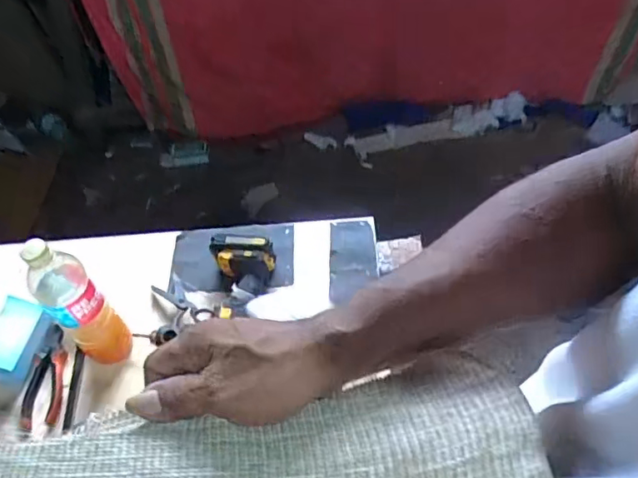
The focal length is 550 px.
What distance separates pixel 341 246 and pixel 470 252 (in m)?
0.647

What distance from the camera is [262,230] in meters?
1.019

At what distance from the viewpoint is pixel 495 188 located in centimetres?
169.2

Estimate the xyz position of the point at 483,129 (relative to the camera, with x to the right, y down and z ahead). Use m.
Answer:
(0.530, -0.353, 1.763)

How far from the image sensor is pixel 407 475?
0.958 feet

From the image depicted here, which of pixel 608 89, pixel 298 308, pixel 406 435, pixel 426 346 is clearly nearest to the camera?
pixel 406 435

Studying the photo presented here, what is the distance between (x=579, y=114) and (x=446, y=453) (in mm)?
1672

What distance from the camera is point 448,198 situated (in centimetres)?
173.7

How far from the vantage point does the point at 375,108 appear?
179.4 cm

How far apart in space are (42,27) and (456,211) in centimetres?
135.0

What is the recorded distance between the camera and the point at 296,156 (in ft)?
5.827

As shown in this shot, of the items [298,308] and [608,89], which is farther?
[608,89]

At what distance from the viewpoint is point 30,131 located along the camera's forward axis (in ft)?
5.846

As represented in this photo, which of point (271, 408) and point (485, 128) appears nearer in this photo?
point (271, 408)

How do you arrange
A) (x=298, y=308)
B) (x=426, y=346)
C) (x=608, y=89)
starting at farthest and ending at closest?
(x=608, y=89)
(x=298, y=308)
(x=426, y=346)

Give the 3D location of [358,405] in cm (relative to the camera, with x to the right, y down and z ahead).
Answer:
(2.3, 9.8, 32.3)

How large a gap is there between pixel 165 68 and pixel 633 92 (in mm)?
1429

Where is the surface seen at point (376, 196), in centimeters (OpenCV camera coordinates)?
(18.4, -13.9, 176.8)

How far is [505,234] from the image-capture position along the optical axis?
0.342 metres

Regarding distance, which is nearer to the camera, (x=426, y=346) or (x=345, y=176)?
(x=426, y=346)

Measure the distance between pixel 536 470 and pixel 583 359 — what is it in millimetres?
106

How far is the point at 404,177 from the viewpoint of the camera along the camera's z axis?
5.686ft
